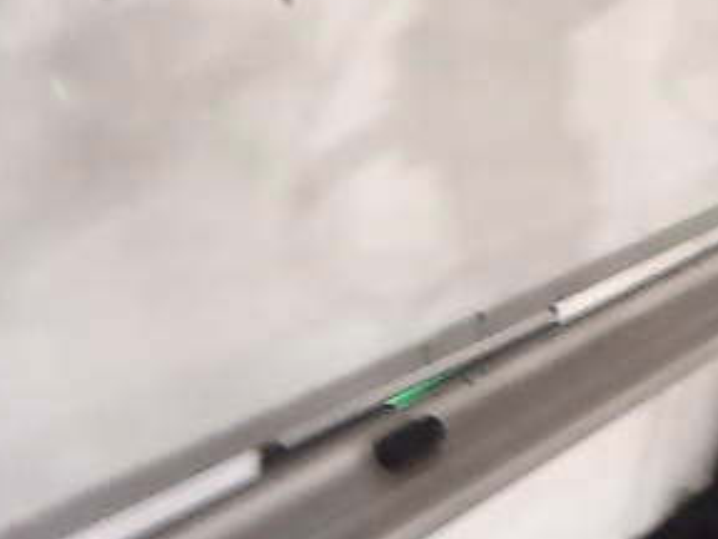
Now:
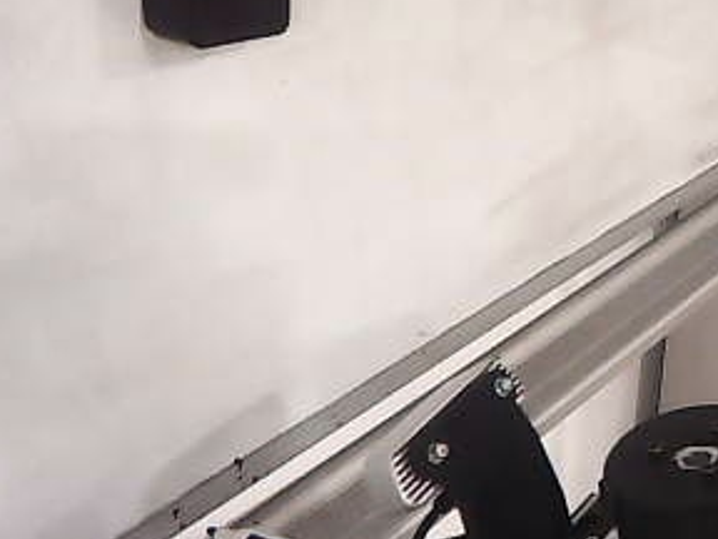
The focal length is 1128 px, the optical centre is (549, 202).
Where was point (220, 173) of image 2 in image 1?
[528, 46]
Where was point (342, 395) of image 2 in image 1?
[566, 273]
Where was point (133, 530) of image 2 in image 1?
[392, 356]
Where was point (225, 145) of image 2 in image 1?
[538, 21]
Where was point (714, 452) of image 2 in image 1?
moved
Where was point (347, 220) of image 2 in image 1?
[610, 111]
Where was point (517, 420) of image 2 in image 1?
moved
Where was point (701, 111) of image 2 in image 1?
out of view
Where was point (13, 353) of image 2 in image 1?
[345, 178]
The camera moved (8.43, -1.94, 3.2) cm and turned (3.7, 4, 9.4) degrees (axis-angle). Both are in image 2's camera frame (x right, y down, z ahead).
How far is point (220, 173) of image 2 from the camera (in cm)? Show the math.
Same point in image 1: (528, 46)
Lens distortion: small
Without the rotation = (528, 46) rotated by (-3.7, -4, -9.4) degrees = (430, 131)
Parallax in x = 430 - 220 = 210 px
Pixels from centre = 430 - 549 = -119 px
Depth = (focal length * move right - pixels from centre * move ahead) / parallax = (1128 * 8.43 - (-119) * 3.2) / 210 = (9509.04 - (-380.8)) / 210 = 9889.84 / 210 = 47.1 cm
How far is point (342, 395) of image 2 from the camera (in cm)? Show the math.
Same point in image 1: (566, 273)
Lens distortion: small
Without the rotation = (566, 273) rotated by (-3.7, -4, -9.4) degrees = (505, 349)
Parallax in x = 505 - 342 = 163 px
Pixels from centre = 505 - 549 = -44 px
Depth = (focal length * move right - pixels from centre * move ahead) / parallax = (1128 * 8.43 - (-44) * 3.2) / 163 = (9509.04 - (-140.8)) / 163 = 9649.84 / 163 = 59.2 cm
